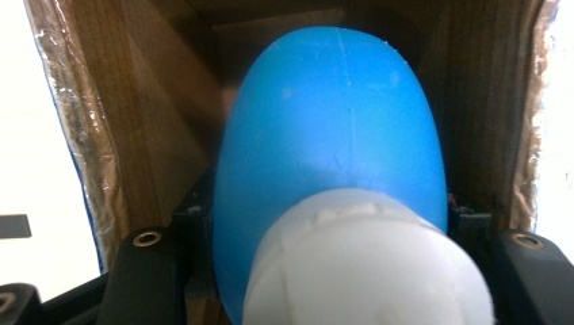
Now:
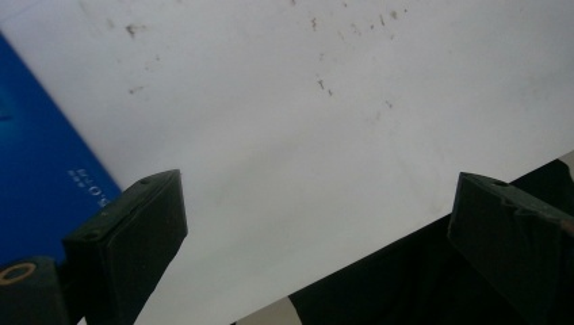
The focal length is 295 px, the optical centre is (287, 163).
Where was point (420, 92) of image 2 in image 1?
out of view
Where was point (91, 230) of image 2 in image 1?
on the gripper
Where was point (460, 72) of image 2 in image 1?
out of view
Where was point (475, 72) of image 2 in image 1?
out of view
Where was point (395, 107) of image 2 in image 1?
out of view
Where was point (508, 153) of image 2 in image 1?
out of view
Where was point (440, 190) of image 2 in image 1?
out of view
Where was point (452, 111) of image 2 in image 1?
out of view
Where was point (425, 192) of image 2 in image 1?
out of view
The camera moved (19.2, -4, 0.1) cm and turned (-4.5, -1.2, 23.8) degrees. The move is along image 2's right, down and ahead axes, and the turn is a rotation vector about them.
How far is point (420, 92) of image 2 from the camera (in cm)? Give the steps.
Same point in image 1: out of view, so can't triangulate
Estimated depth: about 24.5 cm
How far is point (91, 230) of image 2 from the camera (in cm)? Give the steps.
Same point in image 1: it moves with the camera, so can't triangulate
Estimated depth: about 6.3 cm
